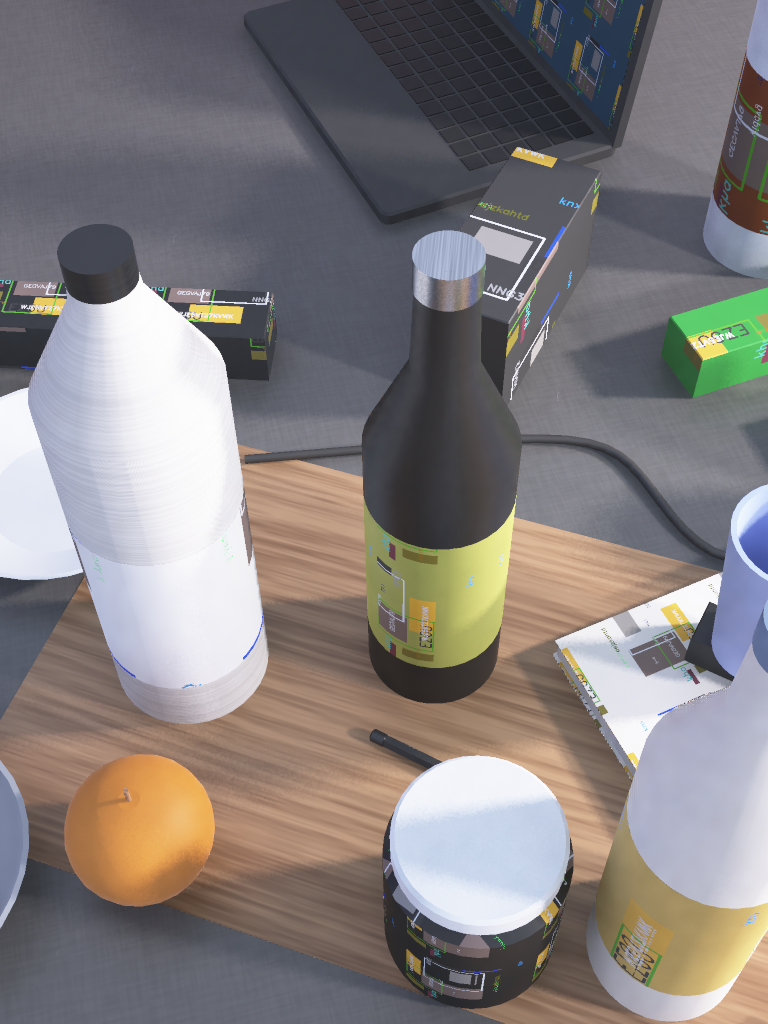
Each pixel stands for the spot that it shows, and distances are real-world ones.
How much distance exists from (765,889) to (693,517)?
353mm

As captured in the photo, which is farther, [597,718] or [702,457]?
[702,457]

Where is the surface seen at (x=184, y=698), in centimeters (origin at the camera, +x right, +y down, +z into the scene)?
(-10.9, 10.2, 71.5)

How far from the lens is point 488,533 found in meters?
0.63

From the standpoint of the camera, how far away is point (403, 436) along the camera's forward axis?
1.928 feet

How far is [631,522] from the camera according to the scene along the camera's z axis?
82.2 cm

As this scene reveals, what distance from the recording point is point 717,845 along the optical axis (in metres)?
0.49

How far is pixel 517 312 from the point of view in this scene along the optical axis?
0.81m

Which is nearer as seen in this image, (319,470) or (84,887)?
(84,887)

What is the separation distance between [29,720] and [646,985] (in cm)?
36.4

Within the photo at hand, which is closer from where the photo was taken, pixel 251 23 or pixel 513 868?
pixel 513 868

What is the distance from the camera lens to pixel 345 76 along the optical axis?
1.09 m

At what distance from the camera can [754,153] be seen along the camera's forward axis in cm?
88.5

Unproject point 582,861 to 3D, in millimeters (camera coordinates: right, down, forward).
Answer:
(104, 184, 687)

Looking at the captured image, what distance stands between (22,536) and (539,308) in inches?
14.37

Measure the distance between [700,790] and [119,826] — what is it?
289 mm

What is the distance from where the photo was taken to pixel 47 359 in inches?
21.82

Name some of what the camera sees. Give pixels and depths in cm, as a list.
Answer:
- box [530, 256]: 84.2 cm
- bottle [150, 485]: 56.9 cm
